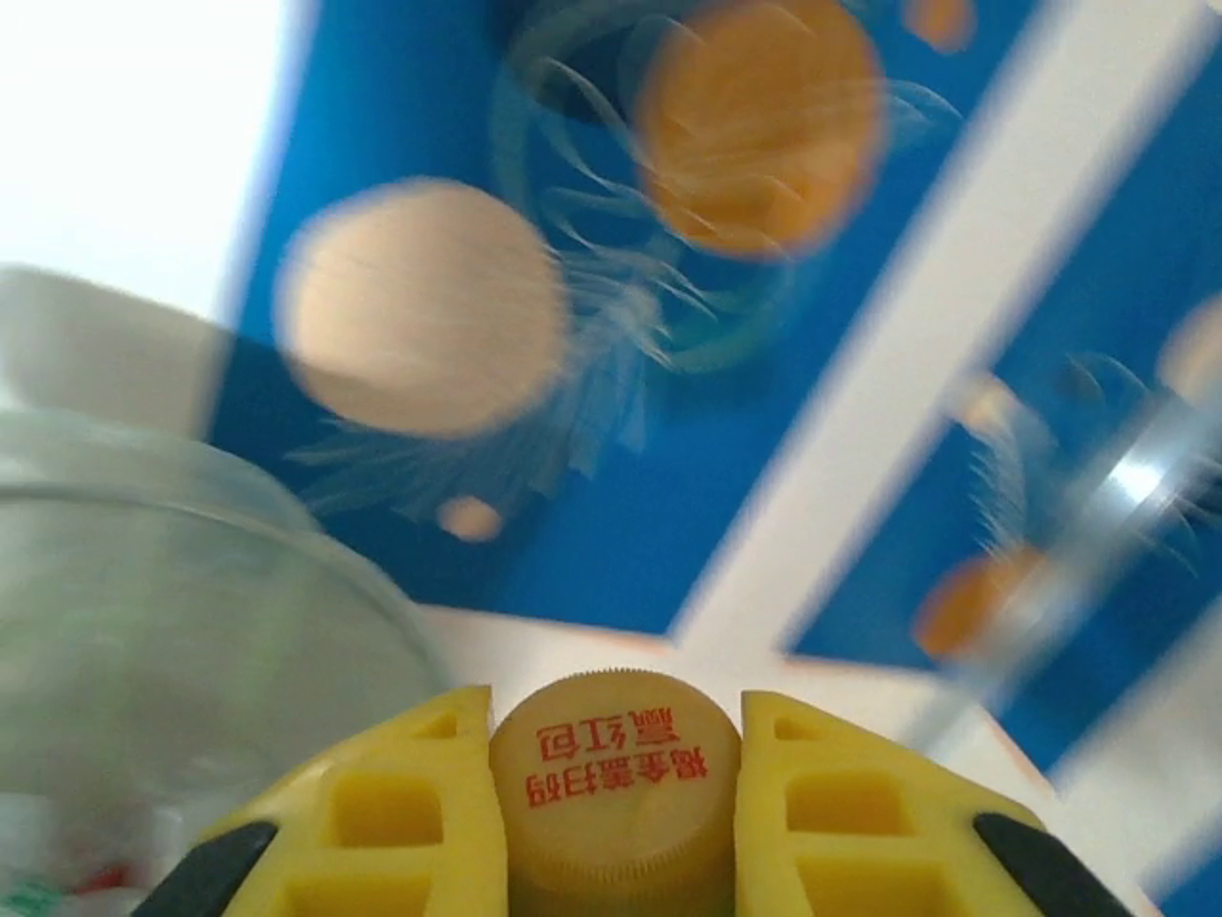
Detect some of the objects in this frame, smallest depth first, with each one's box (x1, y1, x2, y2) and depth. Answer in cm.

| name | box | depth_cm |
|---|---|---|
| clear glass jar | [0, 413, 449, 886] | 36.3 |
| blue abstract painting | [212, 0, 1033, 634] | 48.4 |
| blue abstract painting | [794, 53, 1222, 768] | 64.5 |
| silver metal rod | [905, 374, 1222, 757] | 74.5 |

